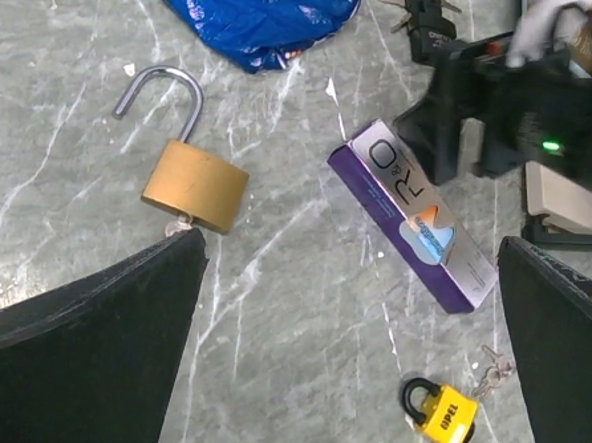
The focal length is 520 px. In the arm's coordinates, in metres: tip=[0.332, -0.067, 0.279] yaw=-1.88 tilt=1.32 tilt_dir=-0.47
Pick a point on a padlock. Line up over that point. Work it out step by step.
Padlock: pixel (445, 418)
Where the gripper would land: (167, 332)
Gap right in the image ≈ 0.225 m
Gap up in the image ≈ -0.056 m
Image right, in the arm's axes = (cos(yaw), sin(yaw)) = (cos(-1.88), sin(-1.88)) = (-0.304, -0.953)
Image up, in the arm's axes = (-sin(yaw), cos(yaw)) = (0.953, -0.304)
Move = gap right × image right + gap up × image up = 0.225 × (-0.304, -0.953) + (-0.056) × (0.953, -0.304) = (-0.122, -0.197) m
Goal = tip + move = (0.332, -0.067) + (-0.122, -0.197) = (0.210, -0.264) m
Distance to move = √((-0.122)² + (-0.197)²) = 0.232 m
Already lined up (within 0.02 m)? 0.232 ≥ 0.02, so no
